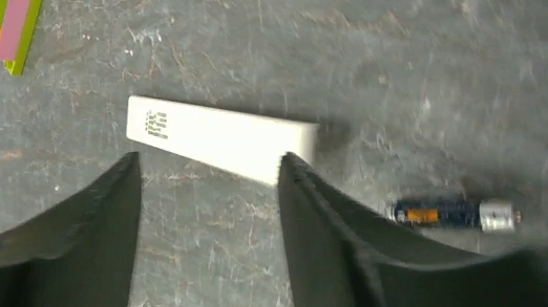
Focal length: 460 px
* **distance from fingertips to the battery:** 8.4 centimeters
